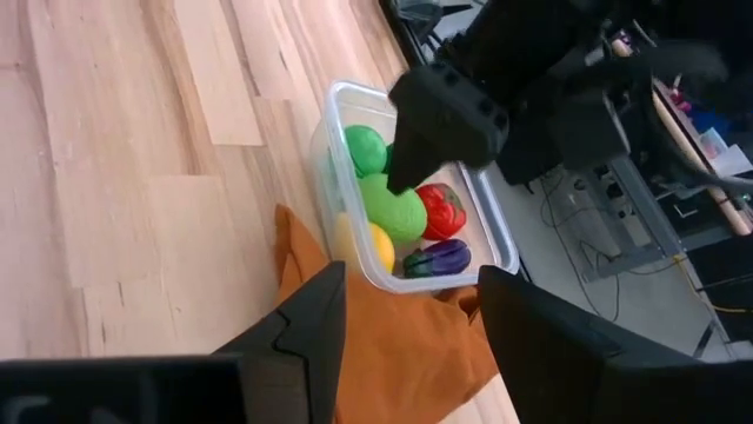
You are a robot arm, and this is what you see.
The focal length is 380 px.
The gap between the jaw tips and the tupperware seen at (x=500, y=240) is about 10.2 inches.
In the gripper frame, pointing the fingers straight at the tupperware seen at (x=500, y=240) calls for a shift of 4.1 inches to the right and 3.4 inches down.
